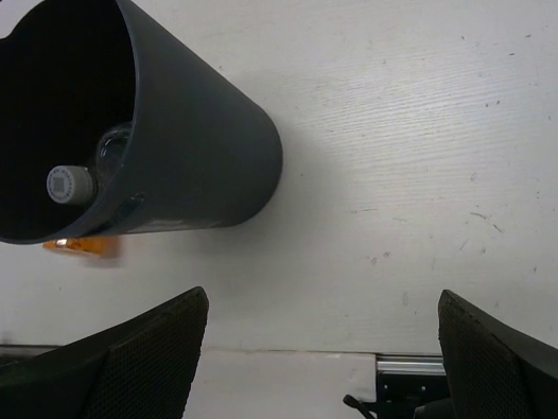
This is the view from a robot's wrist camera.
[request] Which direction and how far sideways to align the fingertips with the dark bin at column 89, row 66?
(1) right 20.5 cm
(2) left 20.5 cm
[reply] 2
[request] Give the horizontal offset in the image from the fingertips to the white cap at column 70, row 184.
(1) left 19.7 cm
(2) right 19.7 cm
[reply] 1
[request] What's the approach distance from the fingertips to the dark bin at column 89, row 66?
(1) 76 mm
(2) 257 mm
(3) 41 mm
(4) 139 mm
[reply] 2
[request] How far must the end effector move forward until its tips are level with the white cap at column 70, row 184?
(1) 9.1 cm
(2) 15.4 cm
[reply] 2
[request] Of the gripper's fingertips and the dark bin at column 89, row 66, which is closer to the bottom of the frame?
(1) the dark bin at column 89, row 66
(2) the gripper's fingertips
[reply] 2
